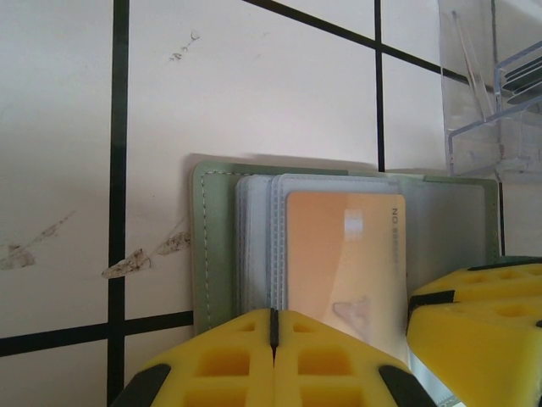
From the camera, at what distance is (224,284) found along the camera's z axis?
0.095m

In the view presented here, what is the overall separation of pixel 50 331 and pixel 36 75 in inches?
2.34

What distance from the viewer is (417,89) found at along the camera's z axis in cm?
15.2

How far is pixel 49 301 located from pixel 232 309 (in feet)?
0.149

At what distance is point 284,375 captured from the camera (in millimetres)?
60

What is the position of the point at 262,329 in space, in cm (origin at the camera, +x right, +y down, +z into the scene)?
(-0.2, 2.9, 7.9)

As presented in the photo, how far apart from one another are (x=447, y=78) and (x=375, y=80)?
5.4 centimetres

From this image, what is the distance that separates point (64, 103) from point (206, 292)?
0.196 ft

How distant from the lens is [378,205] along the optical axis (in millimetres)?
119

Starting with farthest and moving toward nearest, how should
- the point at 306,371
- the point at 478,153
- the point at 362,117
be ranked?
the point at 478,153 > the point at 362,117 > the point at 306,371

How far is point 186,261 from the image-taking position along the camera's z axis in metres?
0.094

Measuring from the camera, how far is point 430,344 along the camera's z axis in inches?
4.24

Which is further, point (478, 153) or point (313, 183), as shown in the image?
point (478, 153)

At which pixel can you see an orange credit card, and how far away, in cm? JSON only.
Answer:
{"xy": [339, 255], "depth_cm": 10.8}

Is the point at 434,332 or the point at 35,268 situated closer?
the point at 35,268

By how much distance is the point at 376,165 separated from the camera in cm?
13.6

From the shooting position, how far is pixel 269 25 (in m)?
0.112

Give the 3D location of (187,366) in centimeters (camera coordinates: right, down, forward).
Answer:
(-1.6, 3.1, 6.4)
